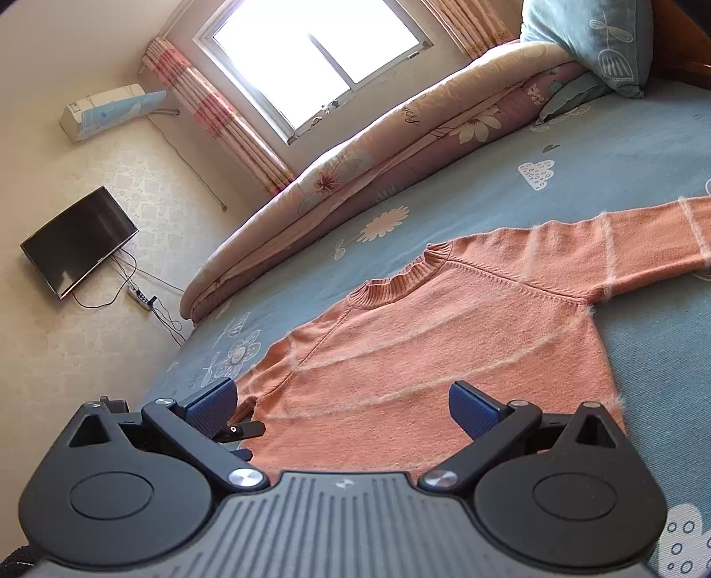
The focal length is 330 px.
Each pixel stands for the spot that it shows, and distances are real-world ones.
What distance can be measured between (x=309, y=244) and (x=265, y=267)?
0.708ft

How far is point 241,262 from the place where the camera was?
1247 mm

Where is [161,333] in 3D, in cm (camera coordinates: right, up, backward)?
(-116.2, -17.7, -187.9)

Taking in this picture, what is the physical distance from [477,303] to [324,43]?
2594 mm

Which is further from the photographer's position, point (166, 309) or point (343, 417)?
point (166, 309)

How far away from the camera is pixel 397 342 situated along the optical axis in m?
0.419

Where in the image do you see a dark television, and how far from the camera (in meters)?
[81, 240], 1.475 meters

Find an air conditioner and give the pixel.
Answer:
[107, 110]

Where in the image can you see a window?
(311, 57)

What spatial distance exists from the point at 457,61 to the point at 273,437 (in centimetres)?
244.6

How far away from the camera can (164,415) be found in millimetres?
80

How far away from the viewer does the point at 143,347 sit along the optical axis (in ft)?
5.755

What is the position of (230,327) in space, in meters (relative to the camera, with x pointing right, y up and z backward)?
(-0.364, -0.069, -1.017)

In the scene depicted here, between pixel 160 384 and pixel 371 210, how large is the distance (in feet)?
3.332

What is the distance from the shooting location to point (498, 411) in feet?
0.307

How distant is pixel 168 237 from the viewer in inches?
84.45

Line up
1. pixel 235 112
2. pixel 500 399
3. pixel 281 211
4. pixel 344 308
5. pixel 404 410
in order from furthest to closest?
pixel 235 112 > pixel 281 211 > pixel 344 308 > pixel 404 410 > pixel 500 399

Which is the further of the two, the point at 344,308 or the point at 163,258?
the point at 163,258

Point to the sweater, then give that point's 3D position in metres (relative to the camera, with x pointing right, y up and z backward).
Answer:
(423, 348), at (0.092, -0.050, -0.375)

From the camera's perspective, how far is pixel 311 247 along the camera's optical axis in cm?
107.9

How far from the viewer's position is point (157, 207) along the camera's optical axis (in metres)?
2.125
